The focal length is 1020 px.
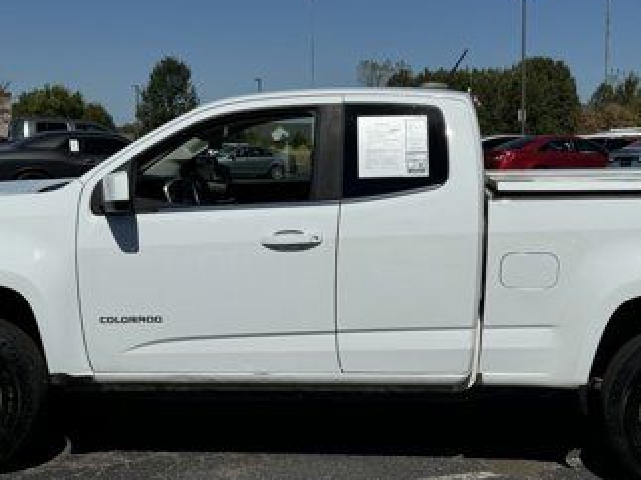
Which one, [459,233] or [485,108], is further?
[485,108]

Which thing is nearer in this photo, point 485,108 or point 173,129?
point 173,129

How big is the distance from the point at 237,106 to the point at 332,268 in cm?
94

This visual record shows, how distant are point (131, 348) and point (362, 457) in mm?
1333

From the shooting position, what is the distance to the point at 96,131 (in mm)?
20755

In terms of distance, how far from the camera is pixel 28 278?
4788 millimetres

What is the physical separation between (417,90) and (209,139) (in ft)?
3.42

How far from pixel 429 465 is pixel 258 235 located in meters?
1.49

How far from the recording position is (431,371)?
4.72 metres

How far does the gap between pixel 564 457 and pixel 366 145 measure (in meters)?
1.95

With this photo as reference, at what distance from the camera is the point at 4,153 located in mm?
18400

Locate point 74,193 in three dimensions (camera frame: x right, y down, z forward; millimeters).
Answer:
(-1155, -219, 4856)

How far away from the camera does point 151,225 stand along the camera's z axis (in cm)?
479

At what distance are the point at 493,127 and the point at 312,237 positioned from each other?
206 ft

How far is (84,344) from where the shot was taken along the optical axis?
15.9 ft

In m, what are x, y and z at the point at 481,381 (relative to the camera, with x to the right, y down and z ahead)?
(0.75, 0.66, 4.73)

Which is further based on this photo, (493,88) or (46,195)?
(493,88)

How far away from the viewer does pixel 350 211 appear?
470 cm

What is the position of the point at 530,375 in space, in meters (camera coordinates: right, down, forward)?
(0.98, 0.63, 4.69)

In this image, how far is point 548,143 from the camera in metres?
26.1

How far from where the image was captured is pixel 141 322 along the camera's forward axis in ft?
15.7
